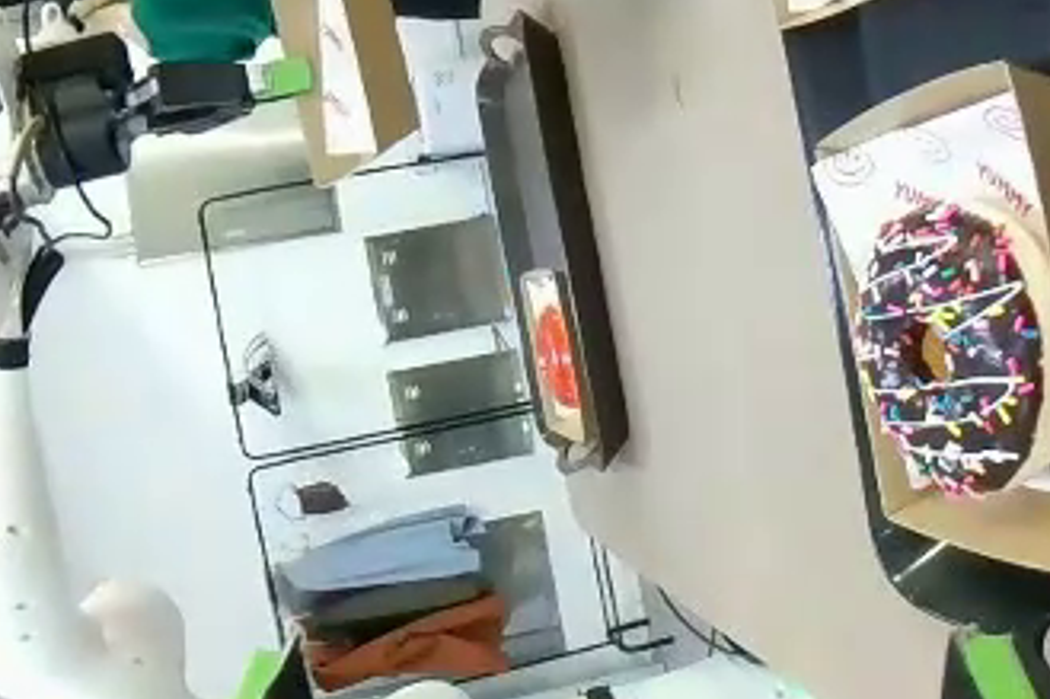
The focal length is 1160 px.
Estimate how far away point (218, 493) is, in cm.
438.4
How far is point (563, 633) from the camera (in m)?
4.623
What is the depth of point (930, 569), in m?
0.422
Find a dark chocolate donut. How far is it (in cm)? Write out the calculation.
Location: (943, 327)
Edge pixels: (949, 205), (949, 489)
Size in pixels = 489 - 205 = 284 px
True size ~ 9.0 cm
Depth = focal length * true size / size in pixels = 1160 * 9.0 / 284 = 36.8 cm
